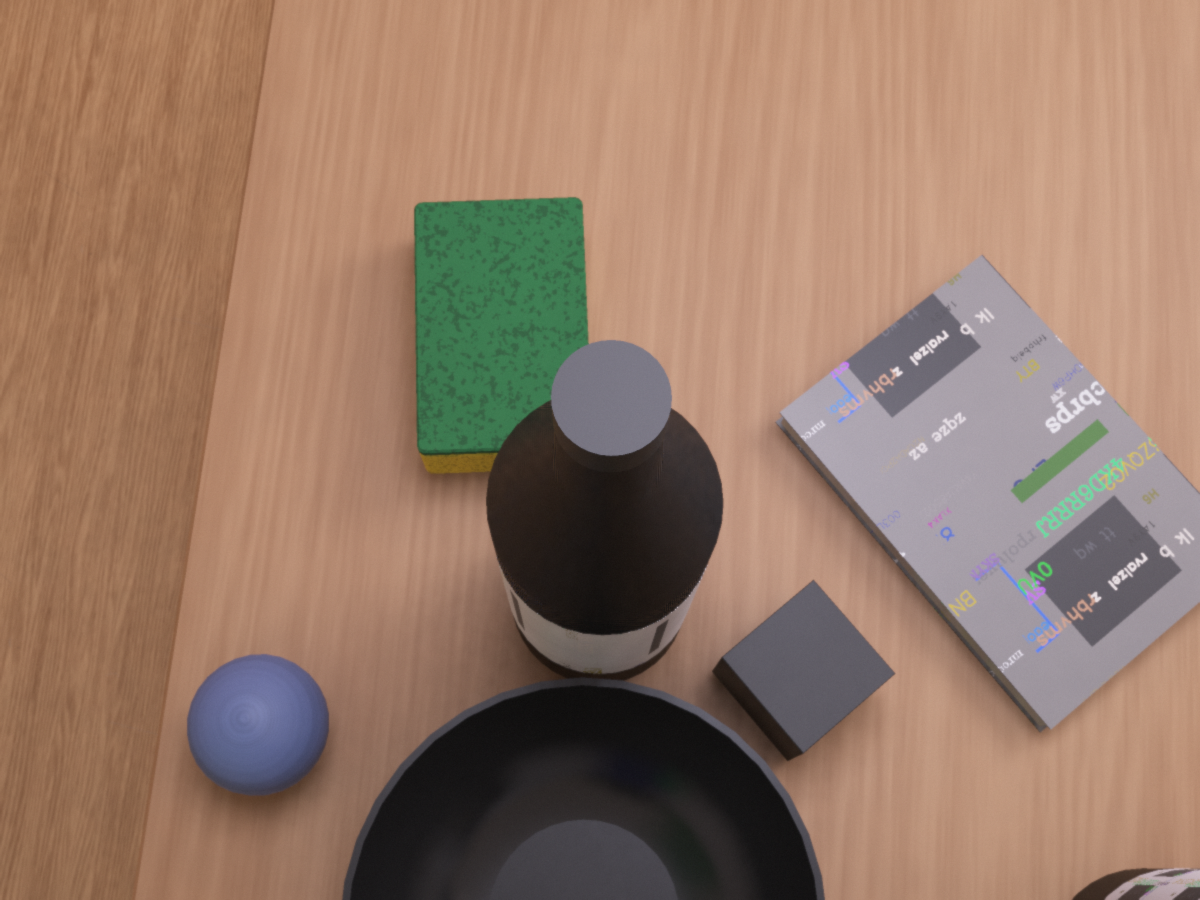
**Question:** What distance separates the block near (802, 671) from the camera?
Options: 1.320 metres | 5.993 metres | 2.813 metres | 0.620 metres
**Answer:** 0.620 metres

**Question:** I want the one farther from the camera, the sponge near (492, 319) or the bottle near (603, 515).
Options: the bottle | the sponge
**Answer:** the sponge

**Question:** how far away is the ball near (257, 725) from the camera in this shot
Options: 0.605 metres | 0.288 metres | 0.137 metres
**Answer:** 0.605 metres

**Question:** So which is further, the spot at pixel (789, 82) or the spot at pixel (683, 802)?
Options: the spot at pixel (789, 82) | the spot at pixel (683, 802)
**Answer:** the spot at pixel (789, 82)

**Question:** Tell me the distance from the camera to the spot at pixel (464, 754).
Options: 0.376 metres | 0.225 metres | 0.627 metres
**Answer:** 0.627 metres

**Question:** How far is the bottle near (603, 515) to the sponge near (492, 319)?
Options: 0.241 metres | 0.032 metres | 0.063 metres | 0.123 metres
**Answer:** 0.241 metres

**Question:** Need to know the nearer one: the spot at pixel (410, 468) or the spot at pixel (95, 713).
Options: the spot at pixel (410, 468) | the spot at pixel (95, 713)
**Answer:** the spot at pixel (410, 468)

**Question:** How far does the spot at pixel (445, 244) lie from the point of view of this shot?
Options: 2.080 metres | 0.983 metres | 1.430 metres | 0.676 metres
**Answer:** 0.676 metres

